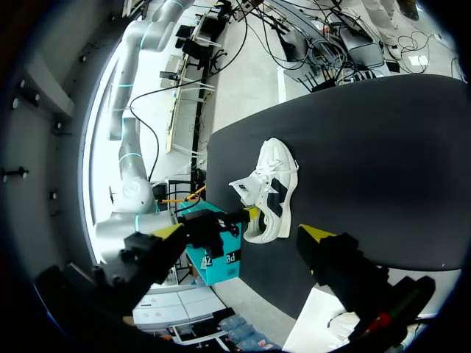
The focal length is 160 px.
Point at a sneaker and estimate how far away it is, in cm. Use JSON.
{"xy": [267, 189], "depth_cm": 37.3}
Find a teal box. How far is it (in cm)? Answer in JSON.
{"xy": [224, 268], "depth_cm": 54.9}
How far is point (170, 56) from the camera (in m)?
2.776
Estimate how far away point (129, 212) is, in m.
0.261
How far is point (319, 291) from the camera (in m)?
0.165
